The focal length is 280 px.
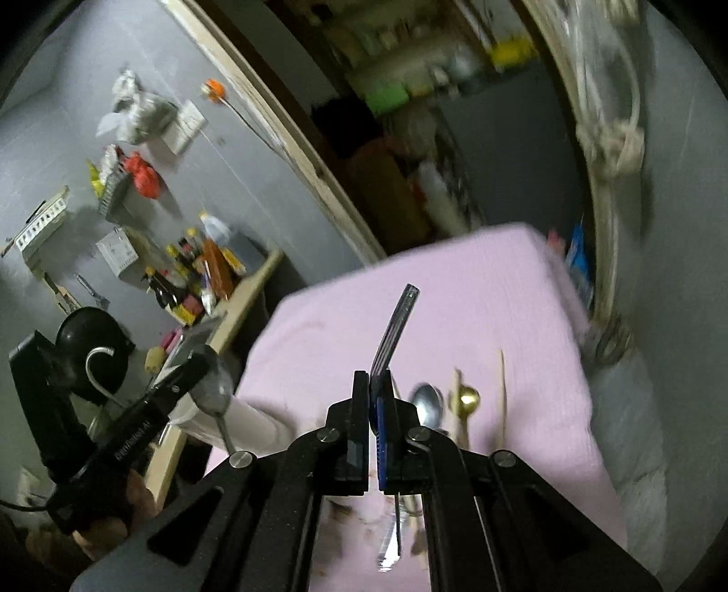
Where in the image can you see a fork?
(394, 328)

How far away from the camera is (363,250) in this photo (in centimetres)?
78.7

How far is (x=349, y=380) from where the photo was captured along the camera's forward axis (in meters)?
0.301

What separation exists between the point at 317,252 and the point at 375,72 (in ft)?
4.738

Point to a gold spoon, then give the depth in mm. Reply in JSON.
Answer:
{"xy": [468, 401], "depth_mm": 209}

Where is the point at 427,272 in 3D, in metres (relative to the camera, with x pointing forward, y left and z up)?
(0.354, -0.079, 0.045)

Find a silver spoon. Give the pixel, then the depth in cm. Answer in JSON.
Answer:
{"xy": [427, 402], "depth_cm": 22.2}

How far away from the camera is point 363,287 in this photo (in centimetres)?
40.2

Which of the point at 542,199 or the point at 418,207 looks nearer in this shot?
the point at 542,199

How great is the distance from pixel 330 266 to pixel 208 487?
2.652 ft

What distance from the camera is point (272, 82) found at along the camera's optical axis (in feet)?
1.745

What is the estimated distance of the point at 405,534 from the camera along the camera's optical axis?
15.4 centimetres

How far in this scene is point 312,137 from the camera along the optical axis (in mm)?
642

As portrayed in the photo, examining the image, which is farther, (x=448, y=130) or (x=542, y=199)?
(x=542, y=199)

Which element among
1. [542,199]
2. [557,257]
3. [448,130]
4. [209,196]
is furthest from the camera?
[542,199]

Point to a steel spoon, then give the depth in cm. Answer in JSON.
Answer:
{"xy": [217, 391], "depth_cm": 17.4}

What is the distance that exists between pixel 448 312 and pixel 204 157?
2.530 ft

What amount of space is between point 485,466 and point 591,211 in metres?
0.895

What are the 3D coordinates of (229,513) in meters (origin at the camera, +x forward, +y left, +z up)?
(0.045, 0.031, -0.047)

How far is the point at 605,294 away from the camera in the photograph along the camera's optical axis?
0.693 m

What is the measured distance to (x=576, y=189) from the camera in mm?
800
